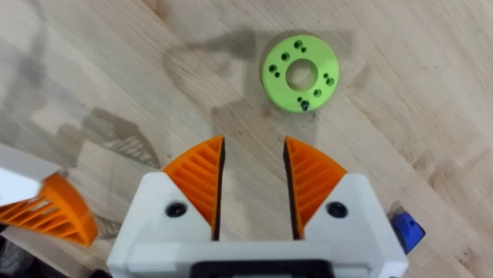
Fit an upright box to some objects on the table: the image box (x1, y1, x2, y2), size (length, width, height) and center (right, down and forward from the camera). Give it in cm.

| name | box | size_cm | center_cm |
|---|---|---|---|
| green round disc | [261, 35, 339, 112] | [8.5, 8.5, 2.0] | [6.1, -7.6, 32.8] |

